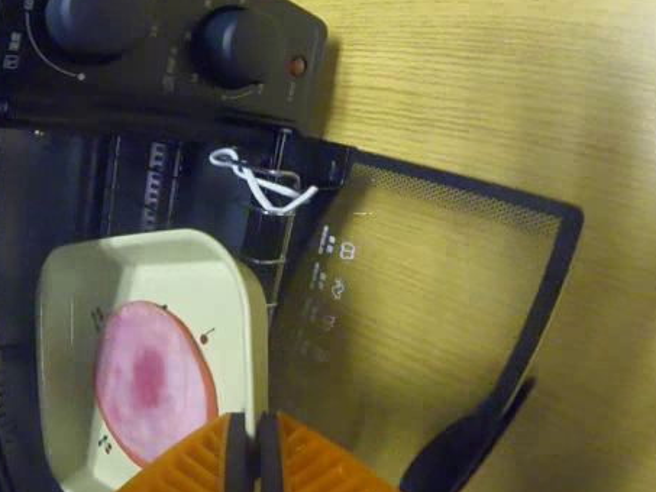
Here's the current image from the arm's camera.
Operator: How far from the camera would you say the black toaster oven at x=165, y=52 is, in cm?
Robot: 15.6 cm from the camera.
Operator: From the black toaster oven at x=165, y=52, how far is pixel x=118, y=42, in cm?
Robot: Estimated: 3.1 cm.
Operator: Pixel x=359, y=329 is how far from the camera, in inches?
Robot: Depth: 10.3 in.
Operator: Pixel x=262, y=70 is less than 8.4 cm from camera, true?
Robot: no
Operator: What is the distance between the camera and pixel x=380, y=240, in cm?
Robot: Around 24.9 cm.
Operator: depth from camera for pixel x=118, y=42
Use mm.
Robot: Maybe 127 mm.
